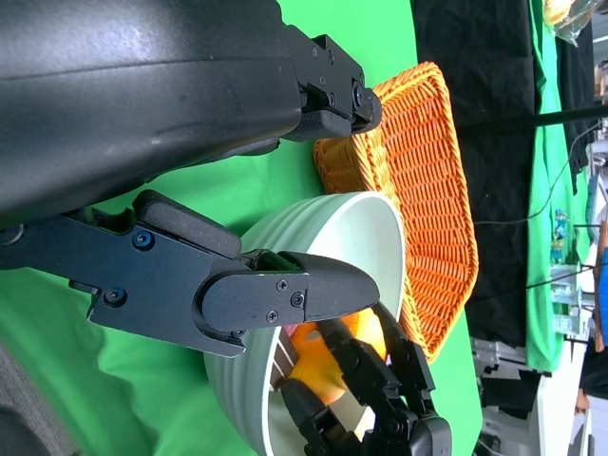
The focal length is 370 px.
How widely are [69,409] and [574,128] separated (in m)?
1.176

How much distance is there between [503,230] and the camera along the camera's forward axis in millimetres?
895

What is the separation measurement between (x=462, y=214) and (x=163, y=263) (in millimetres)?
452

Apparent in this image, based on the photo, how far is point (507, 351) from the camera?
1.016 metres

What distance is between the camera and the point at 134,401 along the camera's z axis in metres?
0.254

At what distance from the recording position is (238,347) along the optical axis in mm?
108

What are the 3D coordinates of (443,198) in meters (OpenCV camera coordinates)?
(0.170, -0.040, 0.477)

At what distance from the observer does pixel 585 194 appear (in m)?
1.180

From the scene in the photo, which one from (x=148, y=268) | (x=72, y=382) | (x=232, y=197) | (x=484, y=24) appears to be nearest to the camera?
(x=148, y=268)

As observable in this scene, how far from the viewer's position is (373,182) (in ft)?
1.070

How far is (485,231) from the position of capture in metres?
0.920

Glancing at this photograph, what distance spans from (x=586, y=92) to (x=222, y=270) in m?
1.239

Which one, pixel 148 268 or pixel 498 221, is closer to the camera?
pixel 148 268

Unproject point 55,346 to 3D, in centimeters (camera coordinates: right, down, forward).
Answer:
(-15.6, 7.2, 22.5)

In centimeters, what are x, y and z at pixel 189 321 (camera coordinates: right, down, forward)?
(-3.1, 2.4, 9.6)

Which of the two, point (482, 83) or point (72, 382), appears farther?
point (482, 83)

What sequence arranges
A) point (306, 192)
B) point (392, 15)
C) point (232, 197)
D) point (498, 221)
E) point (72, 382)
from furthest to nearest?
1. point (498, 221)
2. point (392, 15)
3. point (306, 192)
4. point (232, 197)
5. point (72, 382)

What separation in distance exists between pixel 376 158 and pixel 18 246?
41.9 centimetres

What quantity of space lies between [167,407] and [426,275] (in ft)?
1.189

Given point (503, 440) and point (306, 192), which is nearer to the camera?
point (306, 192)

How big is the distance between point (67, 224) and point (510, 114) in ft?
2.940

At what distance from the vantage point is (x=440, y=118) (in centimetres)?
43.9

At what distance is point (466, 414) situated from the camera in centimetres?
71.8
